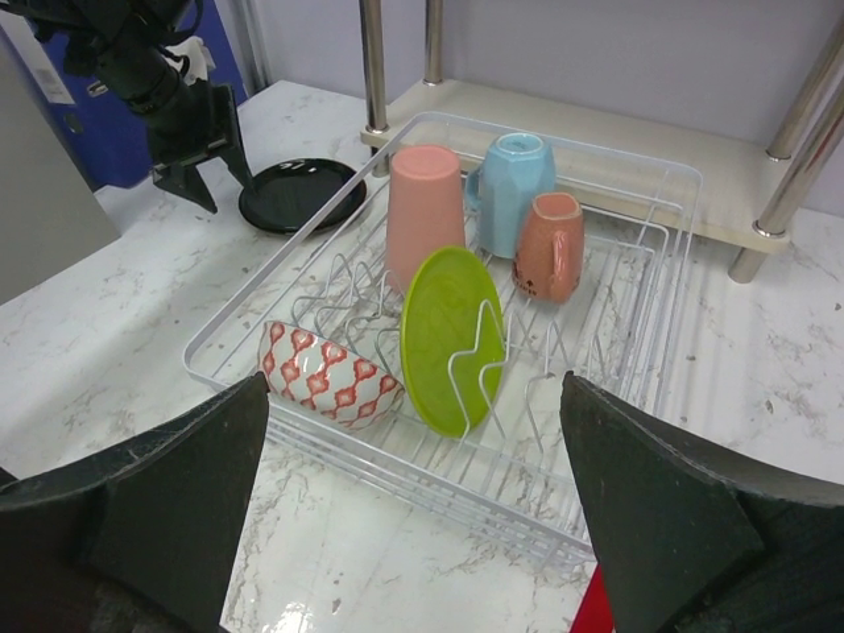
<question>If the black plate seen at 292,190 were pushed directly toward the centre of the photo, which way would it move in the image, right or left?</question>
<answer>Right</answer>
<question>If you stood beside the camera facing the same way as the lens, which side is the black plate seen at 292,190 on, left or right?</question>
<answer>Left</answer>
